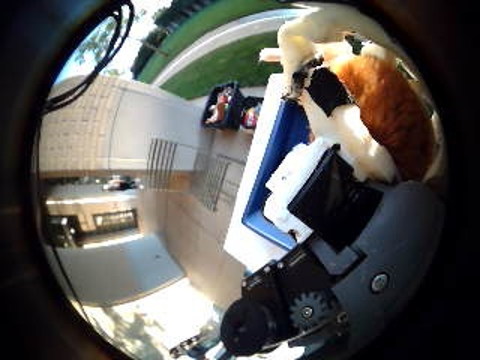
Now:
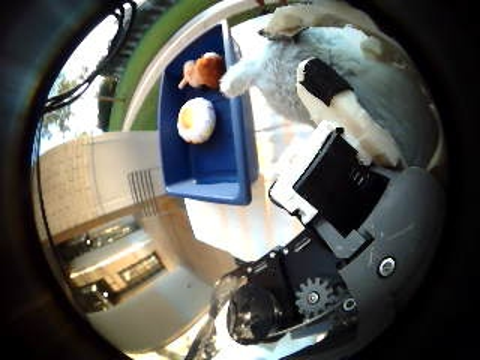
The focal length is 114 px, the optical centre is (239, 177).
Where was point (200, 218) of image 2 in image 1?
[243, 238]
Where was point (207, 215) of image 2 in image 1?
[255, 240]
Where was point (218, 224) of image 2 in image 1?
[262, 251]
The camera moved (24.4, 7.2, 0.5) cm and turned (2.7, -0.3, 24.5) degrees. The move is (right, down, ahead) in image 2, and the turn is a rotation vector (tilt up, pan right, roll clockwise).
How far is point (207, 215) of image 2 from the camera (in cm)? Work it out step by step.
Same point in image 1: (255, 240)
Lens distortion: too large to triangulate
Estimated depth ≈ 34.1 cm
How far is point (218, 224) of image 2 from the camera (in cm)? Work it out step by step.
Same point in image 1: (262, 251)
Lens distortion: too large to triangulate
Estimated depth ≈ 32.6 cm
